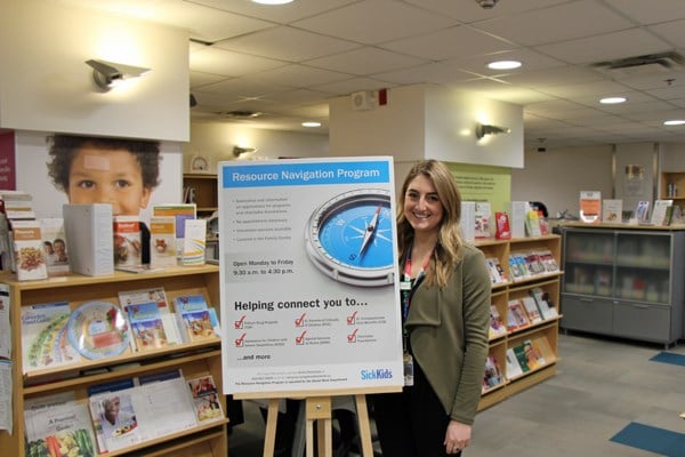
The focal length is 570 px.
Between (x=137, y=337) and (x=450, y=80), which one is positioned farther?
(x=450, y=80)

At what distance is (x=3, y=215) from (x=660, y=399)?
496cm

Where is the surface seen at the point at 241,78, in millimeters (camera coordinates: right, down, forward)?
(-871, -1294, 4938)

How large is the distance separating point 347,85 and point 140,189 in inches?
93.5

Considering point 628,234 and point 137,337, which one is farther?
point 628,234

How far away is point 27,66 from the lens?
9.39 ft

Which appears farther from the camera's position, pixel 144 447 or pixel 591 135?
pixel 591 135

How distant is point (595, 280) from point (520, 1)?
4885 millimetres

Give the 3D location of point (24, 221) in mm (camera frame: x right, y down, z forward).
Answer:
(-1369, -32, 2467)

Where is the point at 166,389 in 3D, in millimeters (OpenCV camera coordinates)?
(-890, 810, 2893)

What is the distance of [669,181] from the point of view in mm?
10867

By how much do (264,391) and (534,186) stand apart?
11.3m

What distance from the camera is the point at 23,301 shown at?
2.52m

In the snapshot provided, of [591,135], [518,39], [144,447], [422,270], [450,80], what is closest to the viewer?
[422,270]

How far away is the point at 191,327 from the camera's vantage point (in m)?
2.92

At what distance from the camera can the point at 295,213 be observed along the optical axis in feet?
6.57

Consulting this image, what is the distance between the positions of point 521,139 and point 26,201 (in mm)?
5189

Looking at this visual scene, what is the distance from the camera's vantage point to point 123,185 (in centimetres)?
337

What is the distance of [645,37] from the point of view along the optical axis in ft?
12.0

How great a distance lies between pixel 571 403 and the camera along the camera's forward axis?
4.68m

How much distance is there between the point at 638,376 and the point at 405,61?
3711 millimetres

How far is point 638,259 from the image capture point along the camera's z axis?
6.61 m

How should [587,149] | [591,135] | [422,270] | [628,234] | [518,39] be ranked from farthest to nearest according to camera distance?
[587,149], [591,135], [628,234], [518,39], [422,270]
